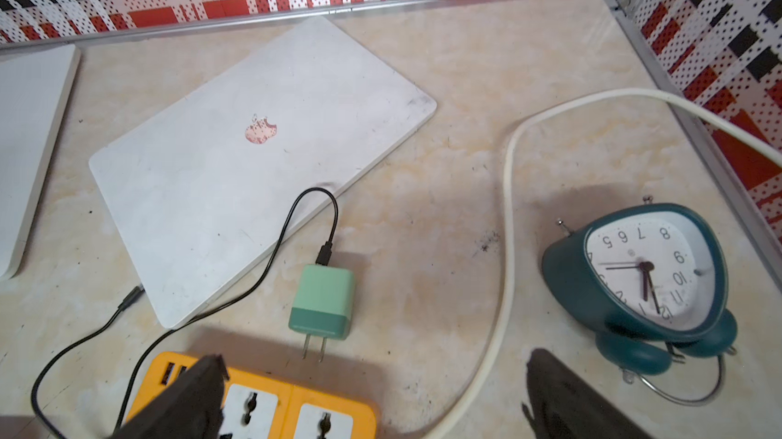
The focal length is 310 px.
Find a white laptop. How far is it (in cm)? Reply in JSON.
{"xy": [212, 181], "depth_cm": 29.6}
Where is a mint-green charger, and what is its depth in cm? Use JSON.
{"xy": [322, 303], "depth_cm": 22.7}
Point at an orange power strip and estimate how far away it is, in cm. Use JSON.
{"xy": [290, 420], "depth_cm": 19.2}
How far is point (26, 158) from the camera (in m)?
0.33
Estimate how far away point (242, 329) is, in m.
0.25
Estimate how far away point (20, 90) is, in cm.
37.5
